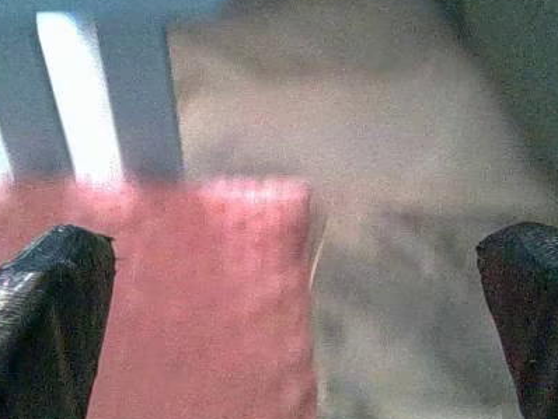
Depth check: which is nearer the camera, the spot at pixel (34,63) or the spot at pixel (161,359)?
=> the spot at pixel (161,359)
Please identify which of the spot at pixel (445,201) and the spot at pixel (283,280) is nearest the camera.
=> the spot at pixel (283,280)
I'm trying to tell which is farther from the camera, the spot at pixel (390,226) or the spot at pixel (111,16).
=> the spot at pixel (390,226)
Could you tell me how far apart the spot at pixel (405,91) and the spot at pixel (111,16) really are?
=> 30.1 inches
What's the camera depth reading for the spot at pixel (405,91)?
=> 40.9 inches
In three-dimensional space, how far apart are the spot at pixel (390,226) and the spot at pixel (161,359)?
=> 23.4 inches
